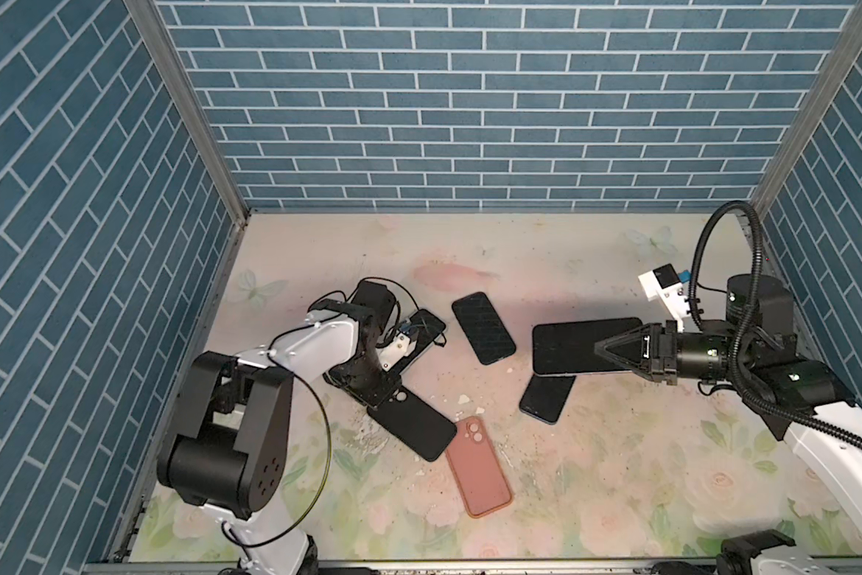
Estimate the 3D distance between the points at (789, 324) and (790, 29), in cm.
63.5
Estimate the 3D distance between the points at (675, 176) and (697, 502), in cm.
67.1
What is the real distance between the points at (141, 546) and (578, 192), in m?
1.022
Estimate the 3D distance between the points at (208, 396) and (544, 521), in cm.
55.1
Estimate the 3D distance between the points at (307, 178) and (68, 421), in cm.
63.7
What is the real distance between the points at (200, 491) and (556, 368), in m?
0.425
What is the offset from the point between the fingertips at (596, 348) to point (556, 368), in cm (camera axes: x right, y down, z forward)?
-5.1, 2.8, 0.7
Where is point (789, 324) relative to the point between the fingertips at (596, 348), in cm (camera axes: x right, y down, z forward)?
18.3, -4.5, -12.0
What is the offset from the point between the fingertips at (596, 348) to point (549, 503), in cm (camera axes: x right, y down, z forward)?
-4.5, 26.1, 13.1
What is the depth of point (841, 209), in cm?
99.2
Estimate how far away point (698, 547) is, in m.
0.801
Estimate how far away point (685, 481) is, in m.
0.860
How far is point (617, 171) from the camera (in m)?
1.184
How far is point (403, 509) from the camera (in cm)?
83.3
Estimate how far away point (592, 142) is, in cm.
112.8
